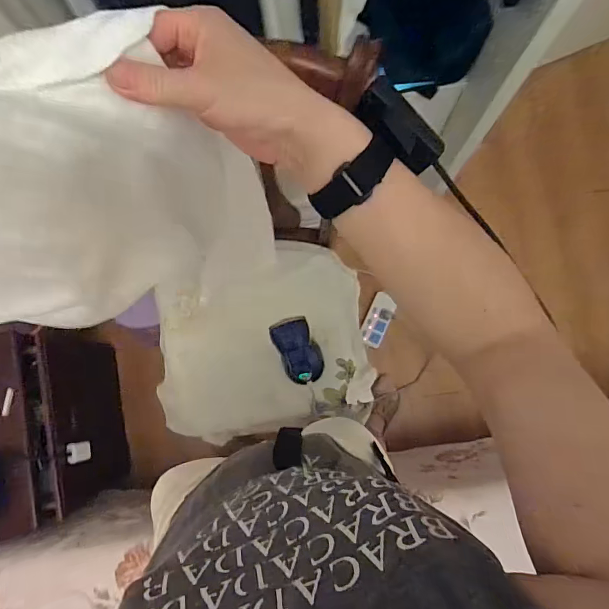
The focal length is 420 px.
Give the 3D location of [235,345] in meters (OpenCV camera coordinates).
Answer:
(-0.156, 0.097, 0.932)

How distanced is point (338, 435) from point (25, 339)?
0.769 m

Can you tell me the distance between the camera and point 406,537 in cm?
23.7

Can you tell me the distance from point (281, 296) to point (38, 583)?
830 millimetres

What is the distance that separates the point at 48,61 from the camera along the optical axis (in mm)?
238

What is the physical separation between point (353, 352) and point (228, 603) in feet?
2.447

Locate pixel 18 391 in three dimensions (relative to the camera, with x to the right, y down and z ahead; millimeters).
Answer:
(-669, 207, 955)

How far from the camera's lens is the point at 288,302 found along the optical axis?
0.910 m

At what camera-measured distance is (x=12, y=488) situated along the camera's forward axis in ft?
2.990

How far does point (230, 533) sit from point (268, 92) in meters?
0.307

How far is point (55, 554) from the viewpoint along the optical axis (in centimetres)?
87.0

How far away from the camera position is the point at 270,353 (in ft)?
2.991

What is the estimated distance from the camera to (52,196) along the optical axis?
1.024 ft

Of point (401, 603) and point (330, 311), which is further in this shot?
point (330, 311)

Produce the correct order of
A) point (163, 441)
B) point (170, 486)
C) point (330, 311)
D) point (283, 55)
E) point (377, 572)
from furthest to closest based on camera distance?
point (163, 441) → point (330, 311) → point (170, 486) → point (283, 55) → point (377, 572)

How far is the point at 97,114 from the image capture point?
271mm

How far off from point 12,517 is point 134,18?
1.073 meters

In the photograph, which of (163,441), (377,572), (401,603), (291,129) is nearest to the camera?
(401,603)

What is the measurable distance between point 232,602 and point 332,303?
27.98 inches

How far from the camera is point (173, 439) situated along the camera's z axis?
1.396 metres

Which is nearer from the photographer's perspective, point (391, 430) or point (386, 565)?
point (386, 565)

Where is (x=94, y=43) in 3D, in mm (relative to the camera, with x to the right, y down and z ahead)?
(-118, -144, 251)

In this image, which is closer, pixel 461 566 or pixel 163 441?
pixel 461 566
